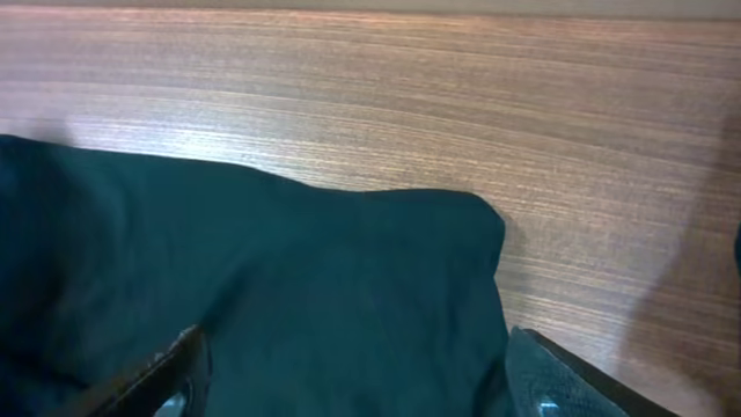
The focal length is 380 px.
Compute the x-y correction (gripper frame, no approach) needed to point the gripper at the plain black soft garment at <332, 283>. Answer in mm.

left 28 millimetres; down 106 millimetres

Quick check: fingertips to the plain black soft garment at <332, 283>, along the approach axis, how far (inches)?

6.8 inches

